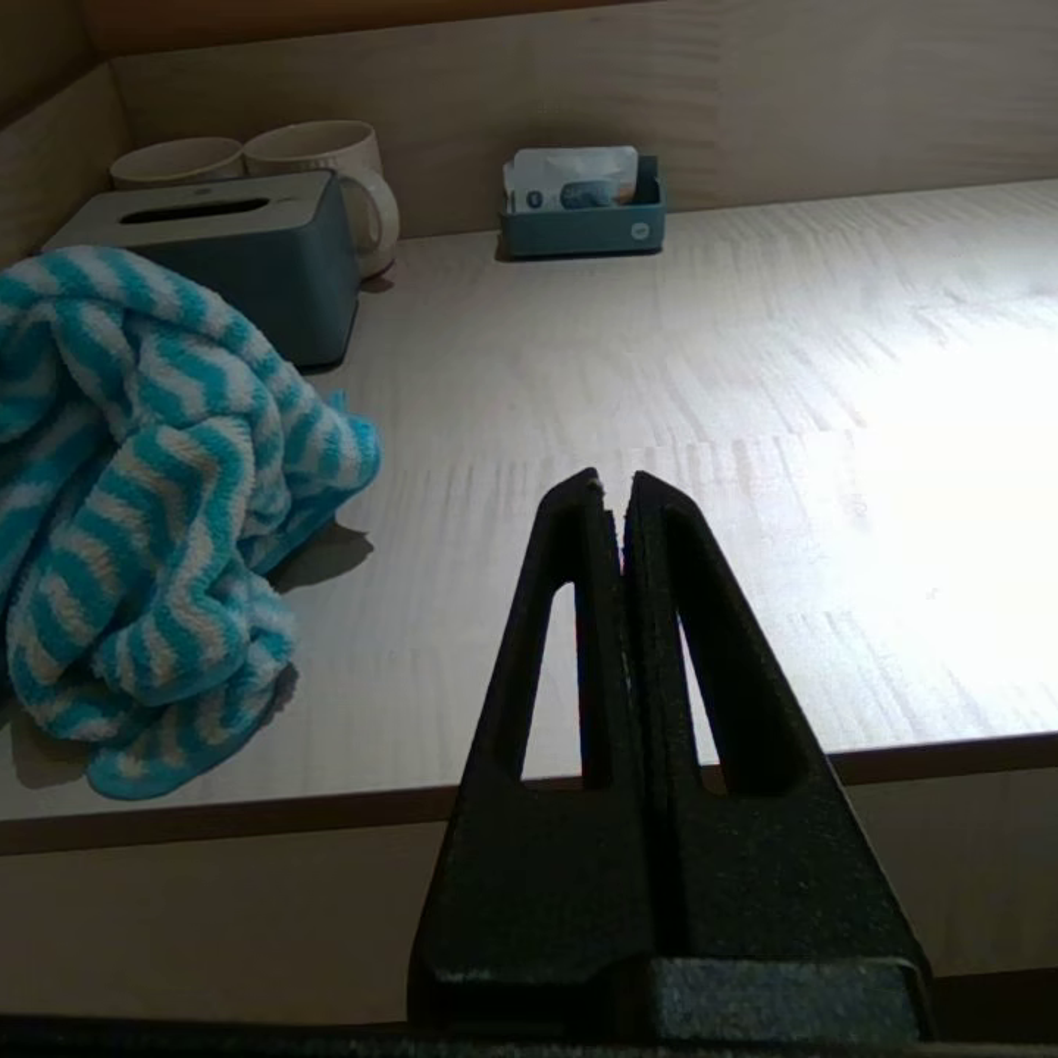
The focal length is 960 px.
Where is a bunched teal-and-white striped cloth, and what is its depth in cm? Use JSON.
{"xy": [87, 516], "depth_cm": 32.4}
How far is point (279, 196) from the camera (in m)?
0.556
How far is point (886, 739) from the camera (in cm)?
32.3
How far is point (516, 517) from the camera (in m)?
0.438
